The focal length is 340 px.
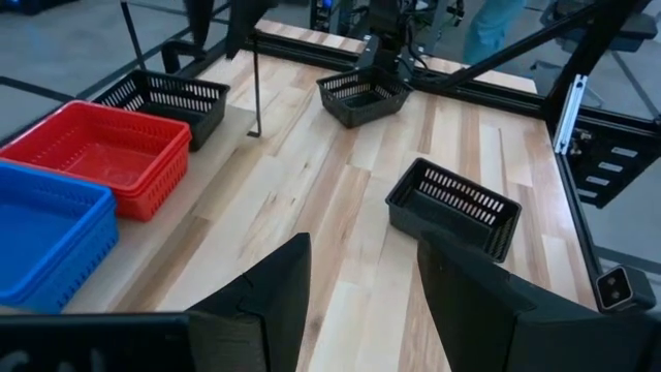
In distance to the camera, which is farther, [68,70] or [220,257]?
[68,70]

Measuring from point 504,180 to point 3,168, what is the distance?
0.672m

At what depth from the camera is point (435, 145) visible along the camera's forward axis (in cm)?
61.9

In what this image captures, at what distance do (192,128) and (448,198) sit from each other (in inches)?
15.01

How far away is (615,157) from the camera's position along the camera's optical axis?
29.05 inches

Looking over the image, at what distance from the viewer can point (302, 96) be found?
0.684m

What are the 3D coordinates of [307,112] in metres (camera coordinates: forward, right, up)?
(0.648, -0.051, 0.149)

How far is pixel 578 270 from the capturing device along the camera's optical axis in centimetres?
45.8

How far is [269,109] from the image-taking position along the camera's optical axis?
0.640m

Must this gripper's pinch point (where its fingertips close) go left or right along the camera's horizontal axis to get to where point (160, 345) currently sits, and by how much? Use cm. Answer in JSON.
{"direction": "left", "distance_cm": 2.9}

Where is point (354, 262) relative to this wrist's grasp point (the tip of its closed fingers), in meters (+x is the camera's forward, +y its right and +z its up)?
(0.319, 0.017, -0.075)

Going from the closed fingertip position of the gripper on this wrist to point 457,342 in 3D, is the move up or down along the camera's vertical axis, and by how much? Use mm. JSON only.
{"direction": "down", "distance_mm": 18}

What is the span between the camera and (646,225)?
195.9 centimetres

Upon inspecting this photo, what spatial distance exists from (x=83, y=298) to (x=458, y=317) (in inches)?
14.63

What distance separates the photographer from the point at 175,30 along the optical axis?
2.785 meters

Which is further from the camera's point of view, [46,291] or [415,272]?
[415,272]

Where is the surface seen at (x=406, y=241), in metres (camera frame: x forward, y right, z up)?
(0.461, 0.100, -0.071)

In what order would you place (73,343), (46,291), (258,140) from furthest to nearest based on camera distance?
1. (258,140)
2. (46,291)
3. (73,343)

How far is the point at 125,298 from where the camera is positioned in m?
0.346

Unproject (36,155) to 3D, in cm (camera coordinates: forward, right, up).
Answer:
(38.0, -34.2, 3.9)

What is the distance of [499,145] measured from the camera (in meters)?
0.642

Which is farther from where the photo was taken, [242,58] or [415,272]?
[242,58]

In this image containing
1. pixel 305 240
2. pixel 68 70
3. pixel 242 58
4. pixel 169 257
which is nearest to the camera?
pixel 305 240

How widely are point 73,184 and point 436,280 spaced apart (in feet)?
1.237

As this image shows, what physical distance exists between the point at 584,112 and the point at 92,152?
929 mm

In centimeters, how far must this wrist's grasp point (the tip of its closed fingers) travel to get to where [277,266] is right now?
3.8

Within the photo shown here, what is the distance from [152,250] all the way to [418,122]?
515 millimetres
